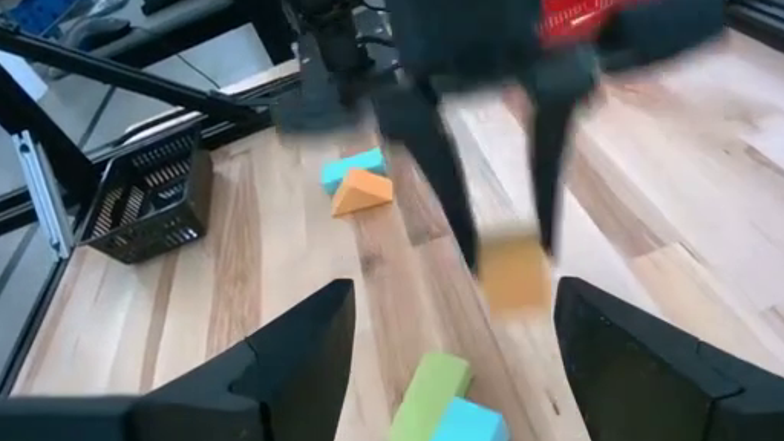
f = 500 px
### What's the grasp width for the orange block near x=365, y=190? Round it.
Maybe 4 centimetres.

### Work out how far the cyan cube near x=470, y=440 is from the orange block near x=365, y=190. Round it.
Roughly 24 centimetres.

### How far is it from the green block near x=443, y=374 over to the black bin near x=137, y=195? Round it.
It comes to 46 centimetres.

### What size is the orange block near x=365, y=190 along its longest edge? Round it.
5 centimetres, roughly.

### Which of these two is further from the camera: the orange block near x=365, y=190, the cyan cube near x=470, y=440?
The orange block sits farther back.

